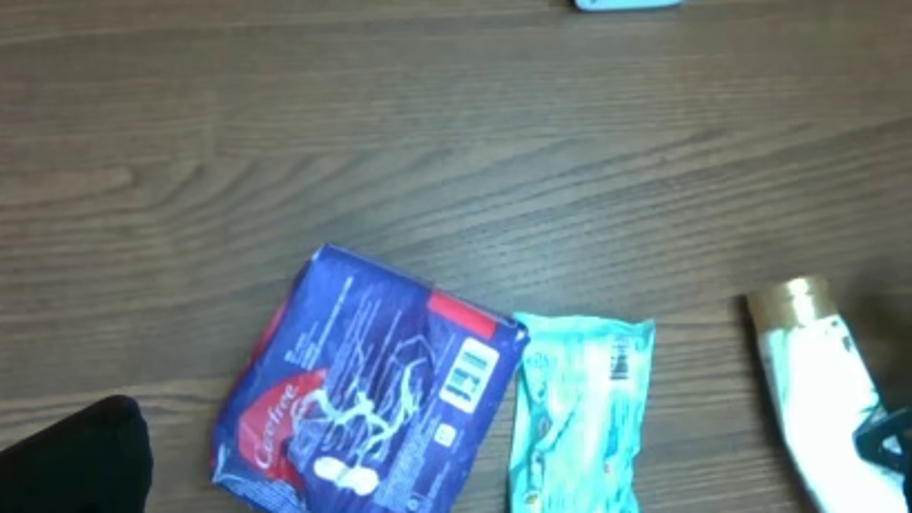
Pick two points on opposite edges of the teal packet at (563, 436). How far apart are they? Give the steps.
Physical size ~ 6.8 cm
Opposite edges: (515, 436), (639, 437)
Apparent size = sqrt((639 - 515)**2 + (437 - 436)**2) = 124 px
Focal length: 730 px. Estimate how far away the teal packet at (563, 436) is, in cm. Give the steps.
Depth = focal length * physical size / apparent size = 730 * 6.8 / 124 = 40.0 cm
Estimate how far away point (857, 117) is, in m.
0.52
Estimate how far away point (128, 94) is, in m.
0.43
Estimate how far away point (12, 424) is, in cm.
36.7
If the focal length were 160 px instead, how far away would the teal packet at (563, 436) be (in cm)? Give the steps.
Depth = focal length * physical size / apparent size = 160 * 6.8 / 124 = 8.8 cm
